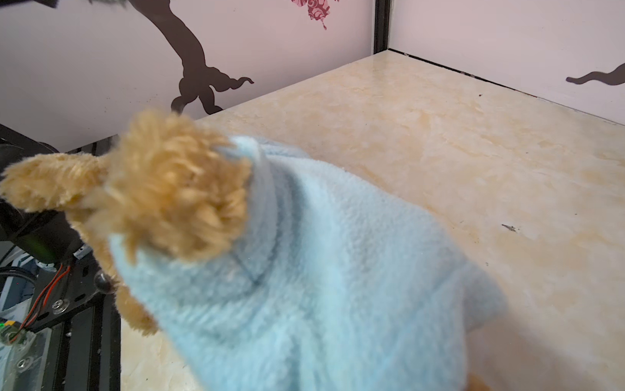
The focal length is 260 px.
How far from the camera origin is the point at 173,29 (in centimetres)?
52.6

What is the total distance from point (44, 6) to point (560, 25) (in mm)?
869

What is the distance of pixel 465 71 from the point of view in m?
0.595

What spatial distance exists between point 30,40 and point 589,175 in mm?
873

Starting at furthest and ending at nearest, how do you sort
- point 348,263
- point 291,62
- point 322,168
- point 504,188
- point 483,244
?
point 291,62 → point 504,188 → point 483,244 → point 322,168 → point 348,263

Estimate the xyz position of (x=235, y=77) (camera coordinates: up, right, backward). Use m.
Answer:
(0.271, -0.188, -0.630)

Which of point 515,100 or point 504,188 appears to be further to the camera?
point 515,100

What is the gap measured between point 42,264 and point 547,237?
582 millimetres

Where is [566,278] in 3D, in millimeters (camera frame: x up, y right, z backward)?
(-75, 242, -244)

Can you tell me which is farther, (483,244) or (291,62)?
(291,62)

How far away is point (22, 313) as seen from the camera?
28.6 centimetres

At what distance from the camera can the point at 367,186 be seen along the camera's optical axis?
82 mm

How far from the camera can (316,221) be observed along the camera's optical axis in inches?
2.49

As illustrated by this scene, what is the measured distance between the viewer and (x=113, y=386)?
23.3 cm

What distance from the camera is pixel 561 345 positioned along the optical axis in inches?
8.24

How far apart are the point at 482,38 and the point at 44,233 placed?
79.0 centimetres

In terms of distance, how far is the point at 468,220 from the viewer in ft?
0.993

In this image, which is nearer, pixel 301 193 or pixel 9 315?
pixel 301 193

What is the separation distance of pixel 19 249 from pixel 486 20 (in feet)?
2.874

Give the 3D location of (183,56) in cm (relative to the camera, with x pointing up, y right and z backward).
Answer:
(28.2, -28.0, -55.7)

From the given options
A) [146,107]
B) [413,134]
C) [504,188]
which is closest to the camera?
[504,188]

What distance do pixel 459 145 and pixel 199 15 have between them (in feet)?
1.828

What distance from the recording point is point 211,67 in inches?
23.43
